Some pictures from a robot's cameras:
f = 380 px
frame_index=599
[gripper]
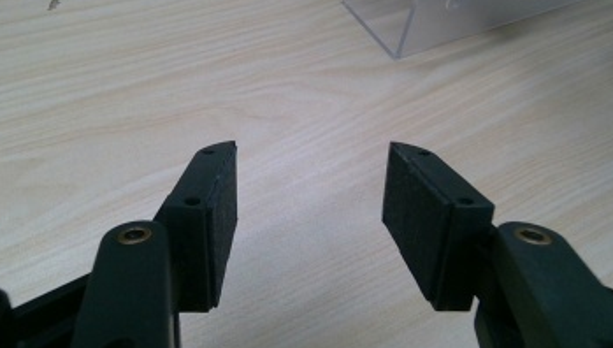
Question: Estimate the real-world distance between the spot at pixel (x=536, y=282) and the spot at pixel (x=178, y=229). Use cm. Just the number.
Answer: 6.5

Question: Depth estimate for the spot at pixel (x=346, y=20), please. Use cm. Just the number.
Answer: 24.3

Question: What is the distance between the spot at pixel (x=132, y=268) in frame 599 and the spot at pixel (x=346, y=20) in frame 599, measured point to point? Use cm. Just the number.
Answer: 22.0

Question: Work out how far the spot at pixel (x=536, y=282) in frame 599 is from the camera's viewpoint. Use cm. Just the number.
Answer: 6.2

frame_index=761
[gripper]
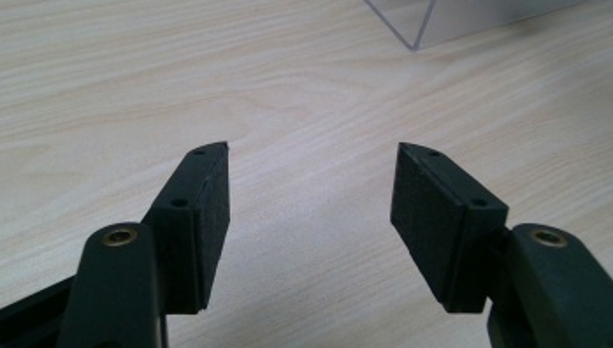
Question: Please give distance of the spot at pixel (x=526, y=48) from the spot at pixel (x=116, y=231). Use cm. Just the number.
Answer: 24.5

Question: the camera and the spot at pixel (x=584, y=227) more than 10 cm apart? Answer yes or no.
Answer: yes

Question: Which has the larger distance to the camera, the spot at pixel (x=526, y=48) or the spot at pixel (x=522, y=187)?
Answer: spot at pixel (x=526, y=48)

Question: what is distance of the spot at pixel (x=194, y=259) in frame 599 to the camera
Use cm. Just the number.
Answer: 7.9

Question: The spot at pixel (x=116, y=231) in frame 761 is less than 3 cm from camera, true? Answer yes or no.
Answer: no

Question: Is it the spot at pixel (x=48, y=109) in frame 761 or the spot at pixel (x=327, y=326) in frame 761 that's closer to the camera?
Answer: spot at pixel (x=327, y=326) in frame 761

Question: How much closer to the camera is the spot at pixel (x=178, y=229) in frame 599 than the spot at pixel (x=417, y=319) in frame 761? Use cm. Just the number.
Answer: 6.2

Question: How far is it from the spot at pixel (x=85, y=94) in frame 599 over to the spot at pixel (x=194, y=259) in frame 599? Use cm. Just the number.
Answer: 15.9

